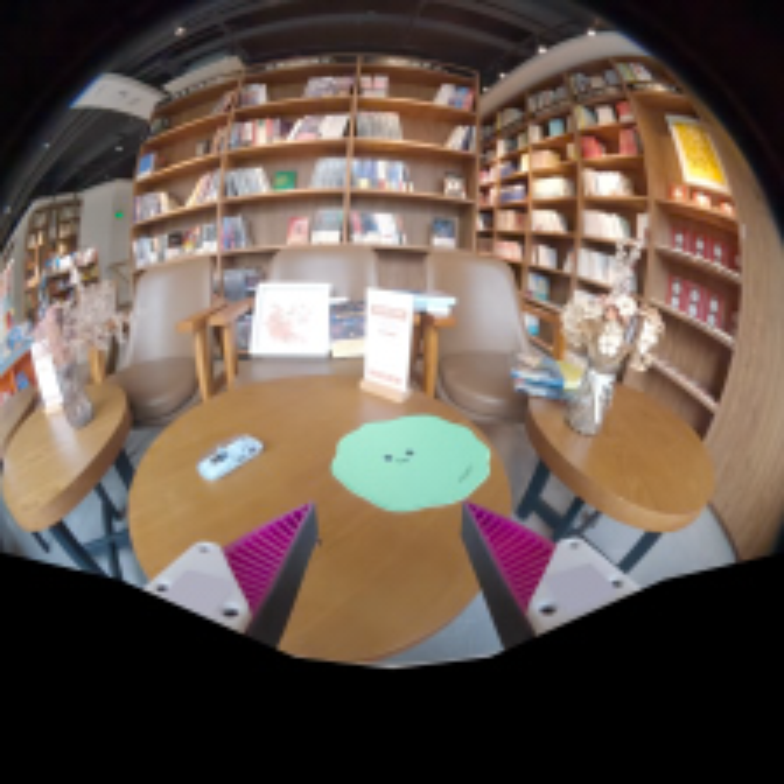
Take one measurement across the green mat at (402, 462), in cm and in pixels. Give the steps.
Real size ≈ 24.2 cm
Edges: (334, 462), (488, 462)
Apparent size = 488 − 334 = 154 px
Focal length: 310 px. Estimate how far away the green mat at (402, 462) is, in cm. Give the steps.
Depth = focal length × real size ÷ apparent size = 310 × 24.2 ÷ 154 = 48.7 cm
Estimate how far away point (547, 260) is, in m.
2.593
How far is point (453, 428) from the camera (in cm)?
54.9
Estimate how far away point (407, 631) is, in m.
0.226
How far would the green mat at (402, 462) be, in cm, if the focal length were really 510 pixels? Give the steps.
Depth = focal length × real size ÷ apparent size = 510 × 24.2 ÷ 154 = 80.1 cm
